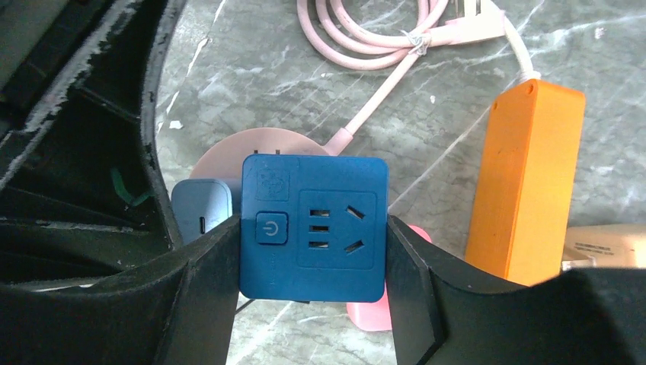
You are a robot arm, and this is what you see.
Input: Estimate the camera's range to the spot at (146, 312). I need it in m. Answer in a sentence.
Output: The spot at (146, 312) sits about 0.067 meters away.
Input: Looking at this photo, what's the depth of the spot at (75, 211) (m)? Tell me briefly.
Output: 0.102 meters or so.
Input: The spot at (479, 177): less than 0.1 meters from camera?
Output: No
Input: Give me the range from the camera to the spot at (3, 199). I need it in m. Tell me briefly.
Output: Looks like 0.087 meters.
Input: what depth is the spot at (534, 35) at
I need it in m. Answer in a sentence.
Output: That's 0.243 meters.
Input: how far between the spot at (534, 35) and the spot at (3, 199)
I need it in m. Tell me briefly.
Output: Straight line: 0.307 meters.
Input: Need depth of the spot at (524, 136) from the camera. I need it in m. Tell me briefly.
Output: Approximately 0.190 meters.
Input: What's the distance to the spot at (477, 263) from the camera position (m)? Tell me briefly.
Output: 0.212 meters, roughly.
